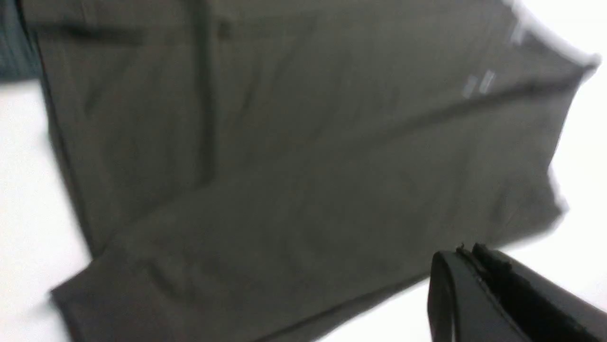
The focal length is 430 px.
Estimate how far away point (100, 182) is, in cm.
33.8
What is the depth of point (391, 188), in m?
0.401
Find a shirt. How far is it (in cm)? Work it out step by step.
Position in the image: (284, 166)
Endpoints: (62, 171), (549, 171)
Size in the image = 549 − 62 = 487 px
Real size ≈ 46.6 cm
Distance from the camera = focal length × real size ÷ size in the image = 430 × 46.6 ÷ 487 = 41.1 cm
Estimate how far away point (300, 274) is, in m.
0.336
